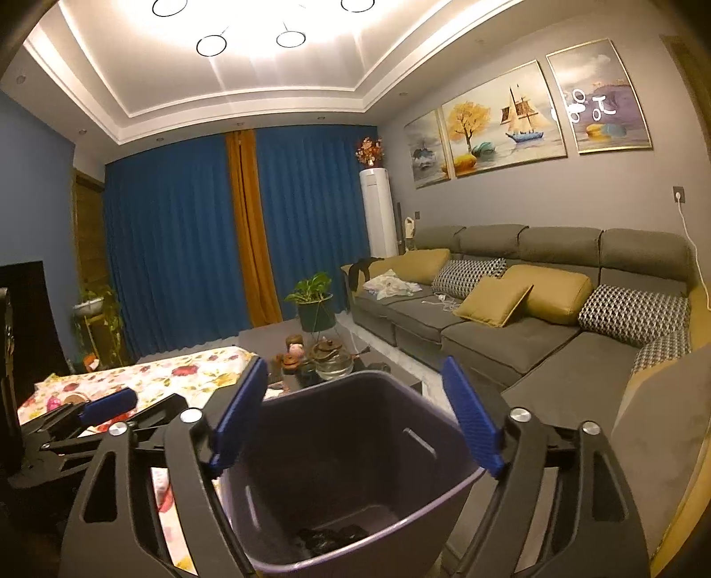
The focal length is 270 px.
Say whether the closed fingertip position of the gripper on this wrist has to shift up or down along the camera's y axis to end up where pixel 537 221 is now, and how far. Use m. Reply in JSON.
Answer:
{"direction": "up", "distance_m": 0.557}

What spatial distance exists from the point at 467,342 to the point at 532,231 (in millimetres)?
1006

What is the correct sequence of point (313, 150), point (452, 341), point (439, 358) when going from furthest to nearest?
point (313, 150)
point (439, 358)
point (452, 341)

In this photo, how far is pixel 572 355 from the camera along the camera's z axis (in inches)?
35.04

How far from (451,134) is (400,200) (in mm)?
1214

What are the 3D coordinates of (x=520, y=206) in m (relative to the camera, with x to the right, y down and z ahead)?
(1.298, -0.663, 1.782)

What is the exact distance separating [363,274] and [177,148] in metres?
2.68

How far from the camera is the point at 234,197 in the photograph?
279.6 centimetres

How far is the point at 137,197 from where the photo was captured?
90.44 inches

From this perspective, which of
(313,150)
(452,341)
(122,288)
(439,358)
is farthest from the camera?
(313,150)

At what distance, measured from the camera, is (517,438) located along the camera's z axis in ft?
0.21

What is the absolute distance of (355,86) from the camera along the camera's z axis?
248.2 centimetres

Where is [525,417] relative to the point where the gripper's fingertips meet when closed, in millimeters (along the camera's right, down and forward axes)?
(54, 4, -60)

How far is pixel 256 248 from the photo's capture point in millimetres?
2958

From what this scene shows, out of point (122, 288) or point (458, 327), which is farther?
point (122, 288)

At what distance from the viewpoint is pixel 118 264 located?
228.7 centimetres

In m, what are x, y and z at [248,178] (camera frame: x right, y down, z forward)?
(-1.222, -1.306, 2.819)

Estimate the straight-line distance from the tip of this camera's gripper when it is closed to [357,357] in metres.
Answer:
1.08

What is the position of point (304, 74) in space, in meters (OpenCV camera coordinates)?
(-0.503, -2.191, 2.100)

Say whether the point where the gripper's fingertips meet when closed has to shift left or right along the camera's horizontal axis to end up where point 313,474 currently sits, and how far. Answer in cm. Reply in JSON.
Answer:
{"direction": "left", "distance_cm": 6.0}

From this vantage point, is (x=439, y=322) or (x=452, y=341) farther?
(x=439, y=322)

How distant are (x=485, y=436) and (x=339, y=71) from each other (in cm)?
310.6

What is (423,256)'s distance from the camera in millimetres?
2561

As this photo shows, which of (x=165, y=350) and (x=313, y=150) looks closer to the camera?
(x=165, y=350)

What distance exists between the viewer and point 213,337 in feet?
9.39

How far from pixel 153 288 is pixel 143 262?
32.0 cm

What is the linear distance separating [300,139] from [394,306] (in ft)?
7.88
